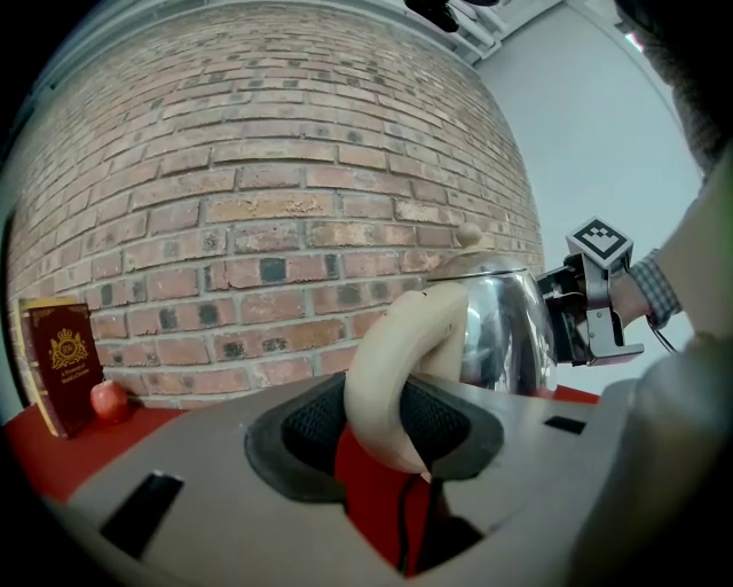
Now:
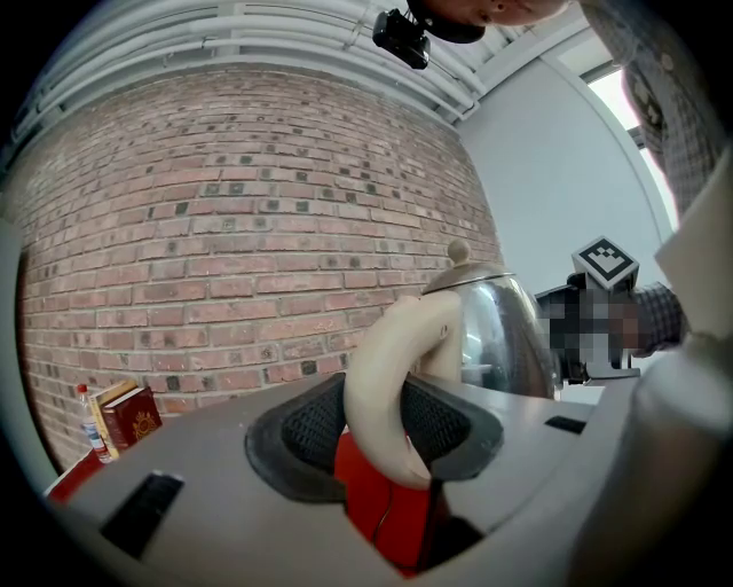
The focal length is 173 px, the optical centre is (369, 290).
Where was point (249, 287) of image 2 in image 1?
[206, 157]
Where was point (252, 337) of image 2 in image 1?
[196, 219]
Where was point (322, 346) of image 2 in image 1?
[297, 237]
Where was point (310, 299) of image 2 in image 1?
[286, 170]
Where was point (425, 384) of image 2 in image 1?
on the gripper
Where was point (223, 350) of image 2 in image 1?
[159, 239]
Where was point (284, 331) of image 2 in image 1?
[241, 210]
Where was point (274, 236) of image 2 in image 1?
[250, 107]
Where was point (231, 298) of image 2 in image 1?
[182, 173]
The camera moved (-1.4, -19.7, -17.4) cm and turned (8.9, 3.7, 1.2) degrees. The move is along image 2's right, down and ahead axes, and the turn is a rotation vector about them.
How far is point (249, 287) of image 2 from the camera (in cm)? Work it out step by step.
Same point in image 1: (206, 157)
Lens distortion: too large to triangulate
Depth by eye: about 38.6 cm
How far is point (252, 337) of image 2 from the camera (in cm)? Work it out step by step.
Same point in image 1: (196, 219)
Lens distortion: too large to triangulate
Depth by eye: about 37.5 cm
